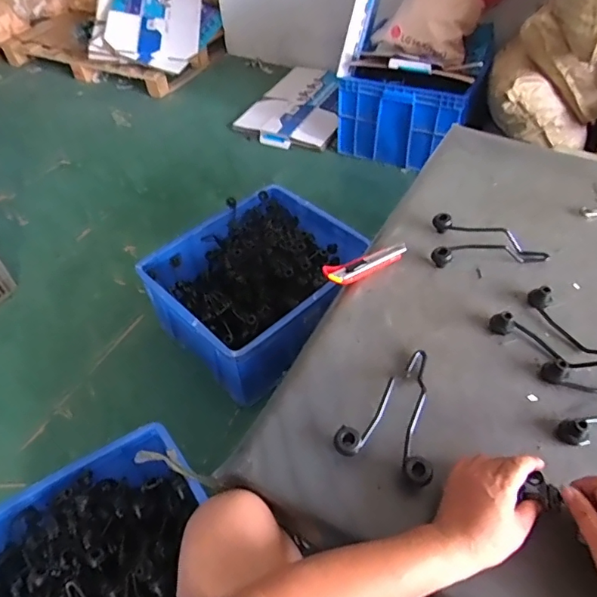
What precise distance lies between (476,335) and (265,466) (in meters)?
0.374

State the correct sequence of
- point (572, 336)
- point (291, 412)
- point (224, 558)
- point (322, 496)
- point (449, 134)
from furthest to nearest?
point (449, 134) > point (572, 336) > point (291, 412) > point (322, 496) > point (224, 558)

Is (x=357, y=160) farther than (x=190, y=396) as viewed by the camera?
Yes

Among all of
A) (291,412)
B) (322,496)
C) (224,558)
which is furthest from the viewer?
(291,412)

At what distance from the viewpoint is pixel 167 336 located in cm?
161.3

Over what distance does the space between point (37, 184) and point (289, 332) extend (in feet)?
5.008

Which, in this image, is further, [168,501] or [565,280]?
[168,501]

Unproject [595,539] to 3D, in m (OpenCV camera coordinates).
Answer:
(0.304, 0.247, 0.492)

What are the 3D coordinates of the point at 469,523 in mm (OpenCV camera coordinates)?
(175, 230, 493)

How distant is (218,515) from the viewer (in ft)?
1.764

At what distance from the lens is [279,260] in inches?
56.59

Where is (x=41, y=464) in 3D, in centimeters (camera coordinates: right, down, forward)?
(-73.3, 47.3, 137.0)

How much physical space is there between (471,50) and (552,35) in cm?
62.4

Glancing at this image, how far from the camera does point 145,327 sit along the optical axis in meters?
1.664

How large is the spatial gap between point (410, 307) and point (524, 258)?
8.94 inches

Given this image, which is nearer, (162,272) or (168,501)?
(168,501)

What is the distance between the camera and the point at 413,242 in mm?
853

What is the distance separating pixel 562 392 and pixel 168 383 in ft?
3.744

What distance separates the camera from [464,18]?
2.001m

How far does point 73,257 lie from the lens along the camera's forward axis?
189.5 centimetres

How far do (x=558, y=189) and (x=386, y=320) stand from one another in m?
0.500

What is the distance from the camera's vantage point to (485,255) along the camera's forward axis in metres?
0.817

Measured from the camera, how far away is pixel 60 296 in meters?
1.760
